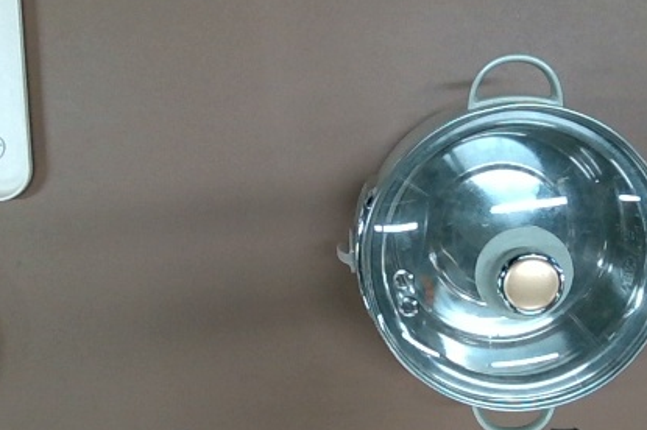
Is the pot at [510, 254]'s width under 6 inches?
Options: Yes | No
No
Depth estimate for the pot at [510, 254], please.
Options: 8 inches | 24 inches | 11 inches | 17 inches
17 inches
